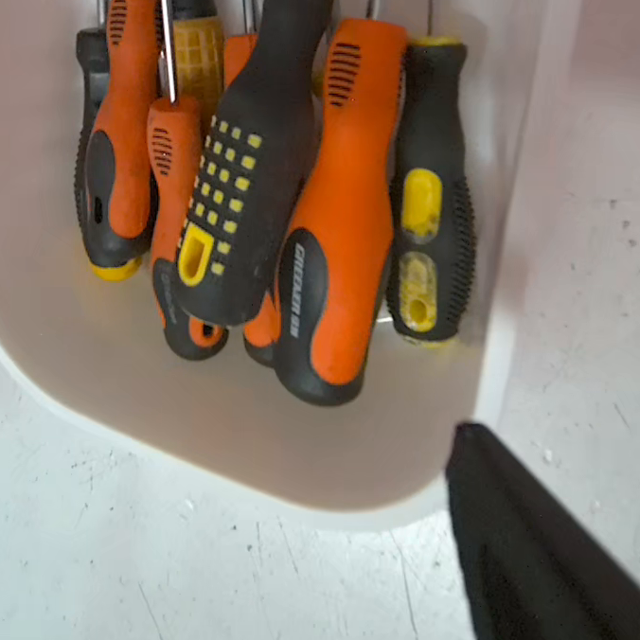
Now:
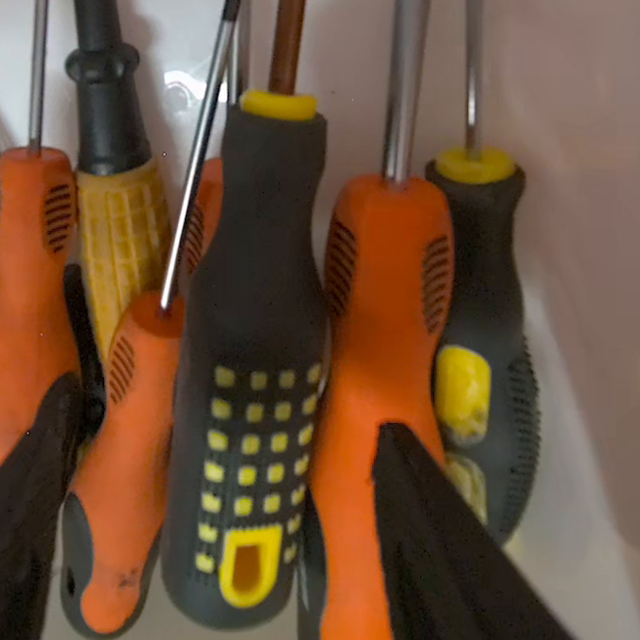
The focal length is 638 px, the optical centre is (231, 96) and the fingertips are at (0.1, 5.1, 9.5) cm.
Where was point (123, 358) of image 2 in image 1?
[166, 143]
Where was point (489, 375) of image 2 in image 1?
[441, 189]
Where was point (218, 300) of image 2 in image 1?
[240, 89]
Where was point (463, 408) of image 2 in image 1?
[422, 214]
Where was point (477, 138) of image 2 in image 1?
[435, 22]
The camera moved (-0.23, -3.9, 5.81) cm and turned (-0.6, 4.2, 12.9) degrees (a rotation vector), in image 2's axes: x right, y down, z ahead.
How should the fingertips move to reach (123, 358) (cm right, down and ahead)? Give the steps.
In image 1: (166, 143)
Lens distortion: small
Corrected for the turn = (166, 143) rotated by (0.6, -4.2, -12.9) degrees = (130, 155)
Parallax in y = 155 − 358 = -203 px
Pixels from centre = 155 − 96 = 59 px
Depth = (focal length × move down − pixels from centre × move ahead) ÷ parallax = (638 × (-3.9) − 59 × 5.81) ÷ (-203) = (-2488.2 − 342.79) ÷ (-203) = -2830.99 ÷ (-203) = 13.9 cm
Right of the camera ≈ -2.3 cm
Down from the camera ≈ 5.3 cm
From the fingertips = (right, down, depth) − fingertips = (-2.3, 5.3, 13.9) − (0.1, 5.1, 9.5) = (-2.4, 0.2, 4.4) cm
Is that point where the fingertips would close? no
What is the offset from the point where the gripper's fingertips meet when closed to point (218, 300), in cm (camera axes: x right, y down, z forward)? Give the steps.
In image 1: (240, 89)
Lens distortion: small
Corrected for the turn = (240, 89) rotated by (0.6, -4.2, -12.9) degrees = (191, 86)
Parallax in y = 86 − 300 = -214 px
Pixels from centre = 86 − 96 = -10 px
Depth = (focal length × move down − pixels from centre × move ahead) ÷ parallax = (638 × (-3.9) − (-10) × 5.81) ÷ (-214) = (-2488.2 − (-58.1)) ÷ (-214) = -2430.1 ÷ (-214) = 11.4 cm
Right of the camera ≈ -0.2 cm
Down from the camera ≈ 3.4 cm
From the fingertips = (right, down, depth) − fingertips = (-0.2, 3.4, 11.4) − (0.1, 5.1, 9.5) = (-0.3, -1.7, 1.9) cm
Is that point where the fingertips would close? no
